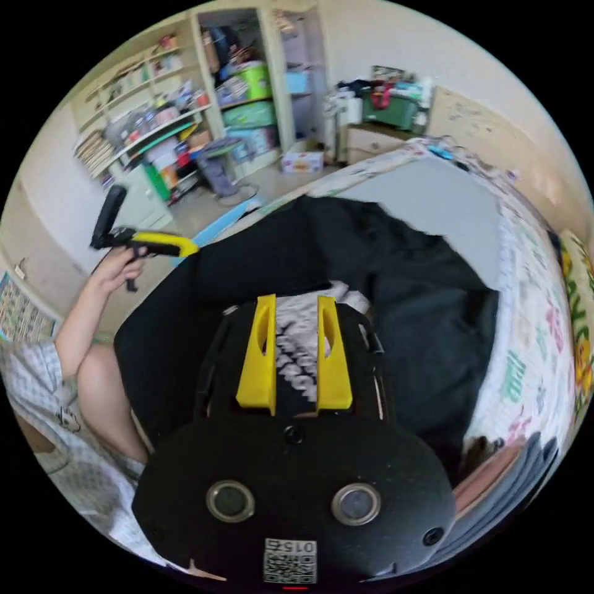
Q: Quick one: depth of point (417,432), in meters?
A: 0.187m
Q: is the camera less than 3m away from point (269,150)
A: yep
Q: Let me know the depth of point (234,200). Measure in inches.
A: 65.4in
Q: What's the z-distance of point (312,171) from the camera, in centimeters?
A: 175.5cm
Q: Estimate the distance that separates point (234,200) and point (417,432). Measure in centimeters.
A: 218.6cm
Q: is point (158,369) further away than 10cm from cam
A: yep
